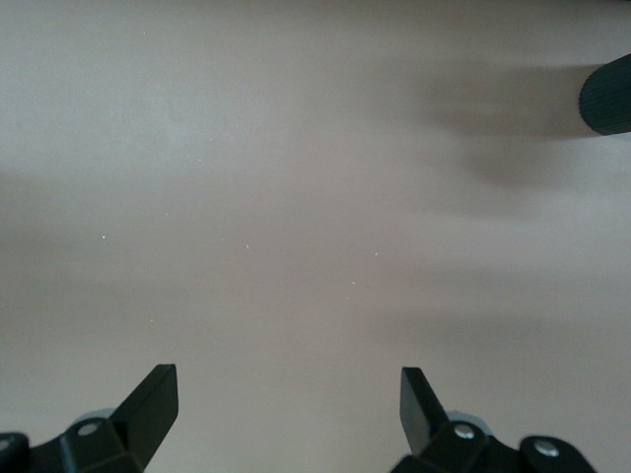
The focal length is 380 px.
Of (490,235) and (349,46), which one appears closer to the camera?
(349,46)

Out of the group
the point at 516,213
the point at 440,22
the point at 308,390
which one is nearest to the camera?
the point at 440,22

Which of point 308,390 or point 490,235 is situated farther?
point 308,390

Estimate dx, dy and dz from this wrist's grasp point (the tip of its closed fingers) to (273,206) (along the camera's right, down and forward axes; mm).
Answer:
(-54, -106, 396)

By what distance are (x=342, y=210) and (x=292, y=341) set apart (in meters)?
0.218

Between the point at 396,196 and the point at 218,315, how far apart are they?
32.6 centimetres

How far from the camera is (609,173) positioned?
53.5cm

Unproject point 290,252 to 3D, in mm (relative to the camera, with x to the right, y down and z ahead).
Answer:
(-41, 22, 570)

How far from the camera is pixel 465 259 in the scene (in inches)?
22.13

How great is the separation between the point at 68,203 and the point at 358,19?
0.499 meters

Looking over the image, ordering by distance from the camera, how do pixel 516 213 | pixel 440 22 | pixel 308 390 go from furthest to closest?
pixel 308 390
pixel 516 213
pixel 440 22

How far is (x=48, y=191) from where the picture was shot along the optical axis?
1.865ft

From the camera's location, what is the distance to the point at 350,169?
1.796ft

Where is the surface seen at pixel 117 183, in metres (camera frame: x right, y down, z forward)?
(-0.297, -0.081, 0.563)

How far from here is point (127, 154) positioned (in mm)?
555

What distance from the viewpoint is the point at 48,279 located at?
59.1cm

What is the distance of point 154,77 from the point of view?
0.536 meters

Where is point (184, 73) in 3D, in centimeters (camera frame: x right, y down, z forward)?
(-18.8, -23.2, 53.4)

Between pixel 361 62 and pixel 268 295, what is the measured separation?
0.360 m

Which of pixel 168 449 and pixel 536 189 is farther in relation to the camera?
pixel 168 449

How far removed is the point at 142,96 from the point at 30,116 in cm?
17.1

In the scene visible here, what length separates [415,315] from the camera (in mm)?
579

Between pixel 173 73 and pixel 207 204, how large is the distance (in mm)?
190

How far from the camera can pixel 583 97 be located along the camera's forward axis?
0.513 meters

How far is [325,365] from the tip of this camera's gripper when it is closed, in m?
0.456

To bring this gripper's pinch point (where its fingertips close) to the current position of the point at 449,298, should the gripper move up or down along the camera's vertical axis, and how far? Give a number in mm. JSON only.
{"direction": "down", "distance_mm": 31}

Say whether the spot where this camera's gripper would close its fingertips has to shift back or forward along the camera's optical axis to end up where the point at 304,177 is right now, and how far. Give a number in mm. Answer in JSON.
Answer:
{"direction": "forward", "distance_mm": 388}
